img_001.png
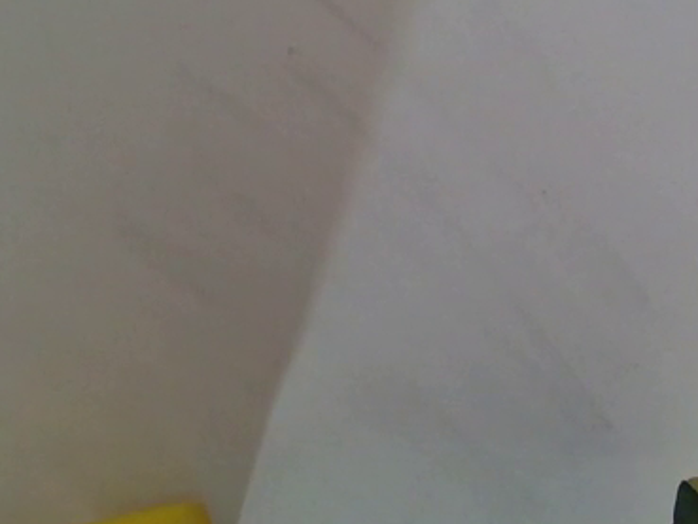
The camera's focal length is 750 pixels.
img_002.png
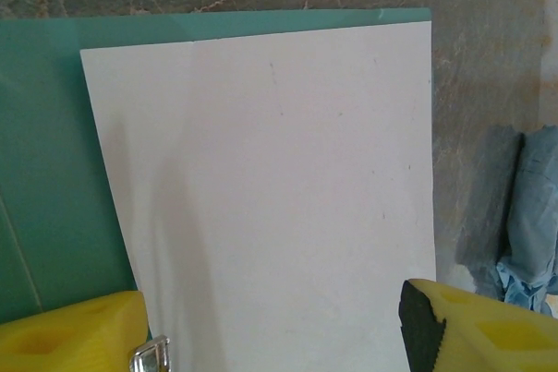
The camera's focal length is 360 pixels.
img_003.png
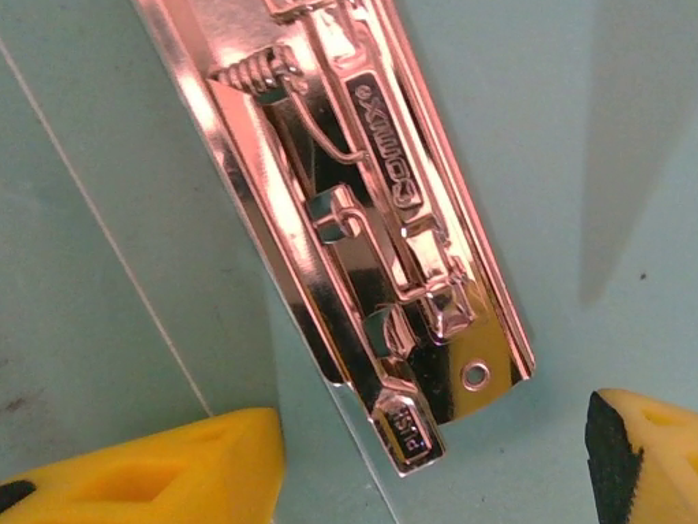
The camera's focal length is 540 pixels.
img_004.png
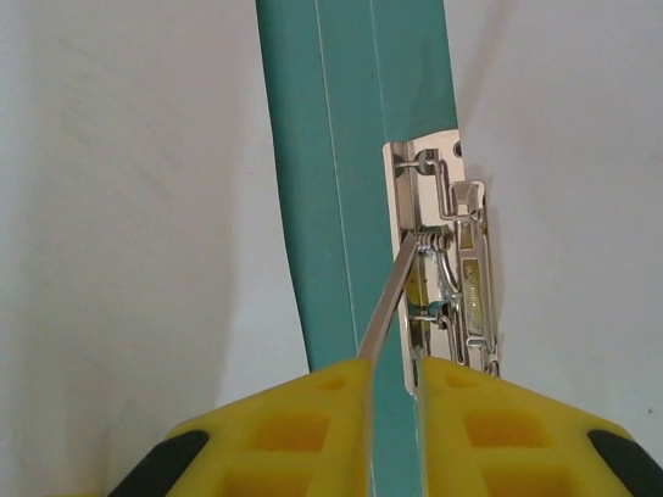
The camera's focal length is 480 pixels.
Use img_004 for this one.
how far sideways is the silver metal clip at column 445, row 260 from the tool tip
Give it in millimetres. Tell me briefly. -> Looks like 16mm right.
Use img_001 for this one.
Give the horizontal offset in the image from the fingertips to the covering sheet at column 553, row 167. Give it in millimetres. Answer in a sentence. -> It comes to 14mm right.
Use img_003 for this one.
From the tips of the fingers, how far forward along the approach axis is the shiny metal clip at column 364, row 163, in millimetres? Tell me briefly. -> 13mm more.
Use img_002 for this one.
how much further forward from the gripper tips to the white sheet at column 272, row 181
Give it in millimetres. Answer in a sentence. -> The white sheet at column 272, row 181 is 49mm ahead.
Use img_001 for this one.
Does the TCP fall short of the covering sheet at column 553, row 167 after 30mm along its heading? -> no
